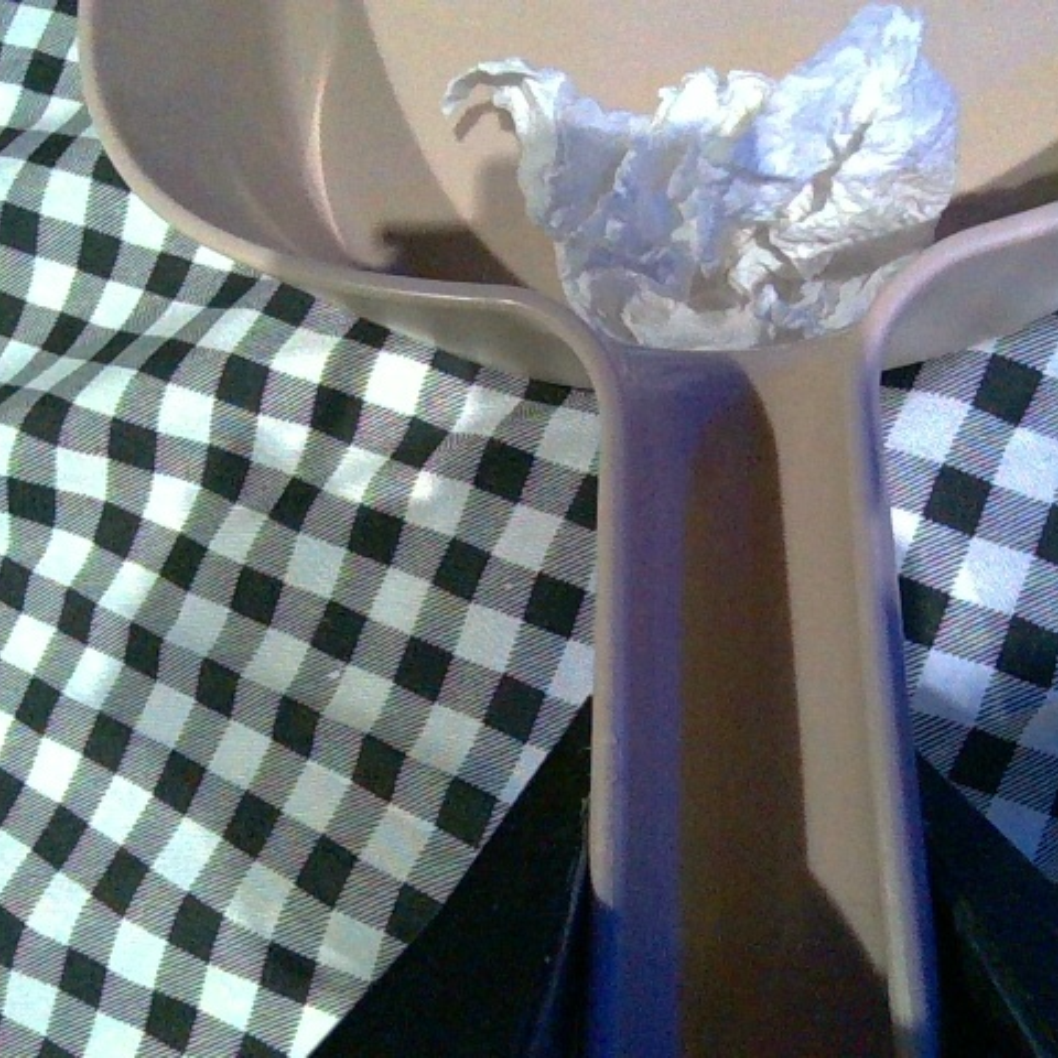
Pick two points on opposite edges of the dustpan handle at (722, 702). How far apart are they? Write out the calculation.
Actual size ≈ 2.6 cm
Opposite edges: (595, 704), (901, 701)
Apparent size = √((901 − 595)² + (704 − 701)²) = 306 px
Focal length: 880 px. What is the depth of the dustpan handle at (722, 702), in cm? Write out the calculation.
Distance from the camera = focal length × actual size / apparent size = 880 × 2.6 / 306 = 7.5 cm
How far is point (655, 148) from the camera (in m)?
0.154
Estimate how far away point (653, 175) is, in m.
0.153
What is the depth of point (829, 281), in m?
0.145
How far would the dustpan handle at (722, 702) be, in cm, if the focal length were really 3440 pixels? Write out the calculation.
Distance from the camera = focal length × actual size / apparent size = 3440 × 2.6 / 306 = 29.2 cm
